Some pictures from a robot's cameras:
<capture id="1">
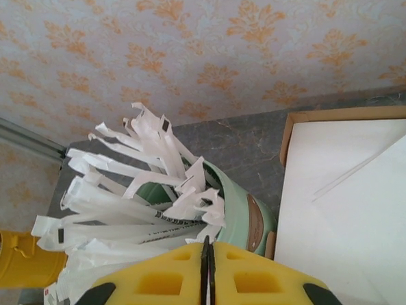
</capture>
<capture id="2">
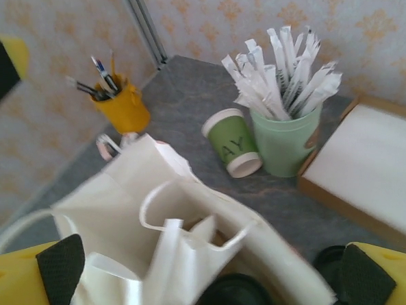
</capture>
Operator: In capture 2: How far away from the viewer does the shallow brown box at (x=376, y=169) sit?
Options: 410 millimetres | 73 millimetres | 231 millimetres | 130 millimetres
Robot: 410 millimetres
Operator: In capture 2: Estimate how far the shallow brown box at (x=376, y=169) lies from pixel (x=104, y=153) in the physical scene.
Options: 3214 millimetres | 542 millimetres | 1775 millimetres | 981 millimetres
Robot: 542 millimetres
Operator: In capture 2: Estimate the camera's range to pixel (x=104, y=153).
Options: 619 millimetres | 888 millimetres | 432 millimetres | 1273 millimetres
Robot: 619 millimetres
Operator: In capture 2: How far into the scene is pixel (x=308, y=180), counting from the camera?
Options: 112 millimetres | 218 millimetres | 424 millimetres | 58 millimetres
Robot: 424 millimetres
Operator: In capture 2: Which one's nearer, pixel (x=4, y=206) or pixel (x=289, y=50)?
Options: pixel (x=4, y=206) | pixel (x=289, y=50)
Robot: pixel (x=289, y=50)
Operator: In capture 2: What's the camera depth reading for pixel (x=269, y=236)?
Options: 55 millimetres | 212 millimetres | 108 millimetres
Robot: 212 millimetres
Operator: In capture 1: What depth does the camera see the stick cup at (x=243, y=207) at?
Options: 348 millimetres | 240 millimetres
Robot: 240 millimetres
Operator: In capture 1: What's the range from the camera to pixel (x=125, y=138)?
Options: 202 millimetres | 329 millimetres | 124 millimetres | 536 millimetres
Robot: 202 millimetres
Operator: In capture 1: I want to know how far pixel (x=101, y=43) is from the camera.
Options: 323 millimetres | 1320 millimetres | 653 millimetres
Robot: 323 millimetres
